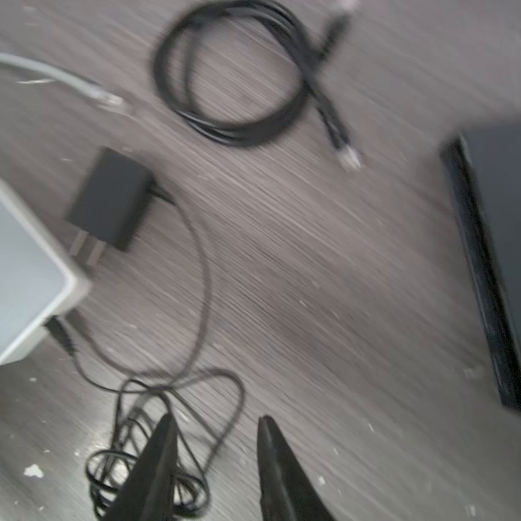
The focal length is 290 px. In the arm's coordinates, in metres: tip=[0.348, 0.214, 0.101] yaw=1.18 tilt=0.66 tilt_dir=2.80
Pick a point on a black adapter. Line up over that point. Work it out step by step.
Black adapter: at (107, 210)
Going straight down, the gripper lands at: (221, 378)
Offset right in the picture ≈ -0.064 m
Offset up in the picture ≈ 0.093 m
Picture right, in the arm's axes = (cos(yaw), sin(yaw)) = (cos(1.18), sin(1.18)) = (0.381, 0.925)
Picture up, in the arm's axes = (-sin(yaw), cos(yaw)) = (-0.925, 0.381)
Move = offset right × picture right + offset up × picture up = -0.064 × (0.381, 0.925) + 0.093 × (-0.925, 0.381) = (-0.110, -0.024) m
Goal = tip + move = (0.348, 0.214) + (-0.110, -0.024) = (0.238, 0.190) m
Length of the move = √((-0.110)² + (-0.024)²) = 0.113 m
Lined up already (within 0.02 m)? 0.113 ≥ 0.02, so no
